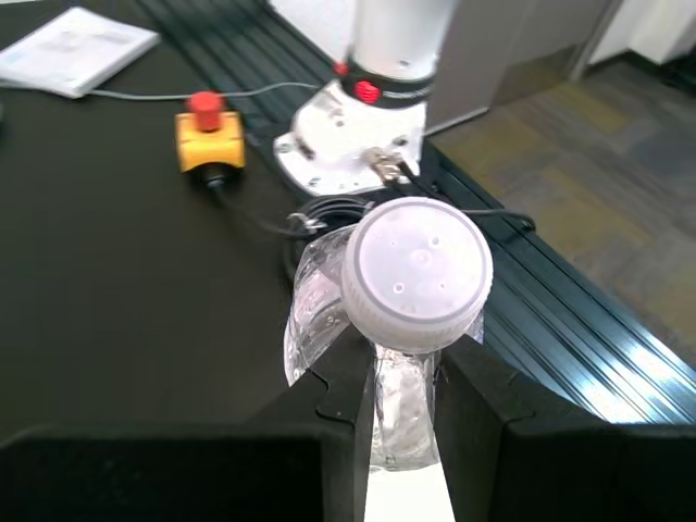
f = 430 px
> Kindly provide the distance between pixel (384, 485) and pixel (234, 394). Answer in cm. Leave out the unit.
15.7
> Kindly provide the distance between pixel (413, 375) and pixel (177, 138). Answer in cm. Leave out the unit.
60.3
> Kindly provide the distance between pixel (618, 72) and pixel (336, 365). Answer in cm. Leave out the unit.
361.8
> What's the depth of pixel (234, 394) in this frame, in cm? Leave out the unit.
39.1
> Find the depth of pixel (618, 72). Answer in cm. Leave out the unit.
291.2
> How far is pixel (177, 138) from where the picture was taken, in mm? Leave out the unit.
597
